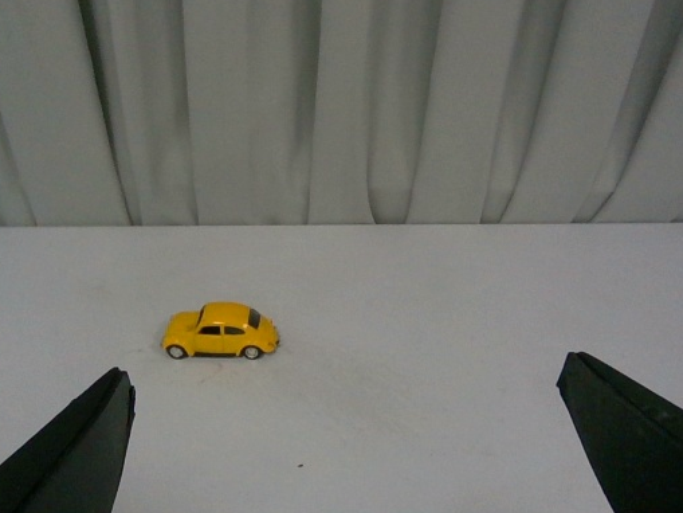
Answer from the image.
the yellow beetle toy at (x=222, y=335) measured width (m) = 0.046
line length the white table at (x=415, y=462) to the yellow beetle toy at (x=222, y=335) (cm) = 18.4
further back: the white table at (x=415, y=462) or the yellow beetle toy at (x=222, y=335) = yellow beetle toy
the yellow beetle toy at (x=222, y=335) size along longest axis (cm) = 9.8
